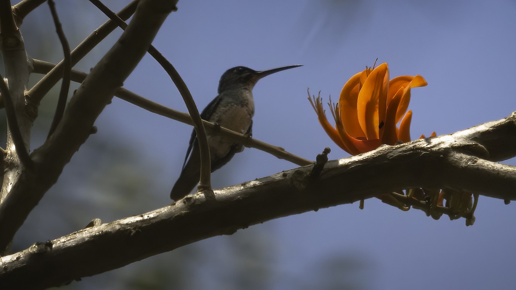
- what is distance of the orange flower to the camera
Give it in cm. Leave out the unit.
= 31.2
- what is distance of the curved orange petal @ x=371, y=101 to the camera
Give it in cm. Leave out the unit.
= 31.2
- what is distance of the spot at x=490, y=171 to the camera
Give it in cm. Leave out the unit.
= 27.6
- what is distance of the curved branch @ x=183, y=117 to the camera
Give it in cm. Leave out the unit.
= 37.0
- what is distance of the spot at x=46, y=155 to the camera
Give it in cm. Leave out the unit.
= 27.6
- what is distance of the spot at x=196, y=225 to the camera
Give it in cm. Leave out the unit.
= 28.8
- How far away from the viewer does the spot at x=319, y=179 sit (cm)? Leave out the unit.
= 28.6
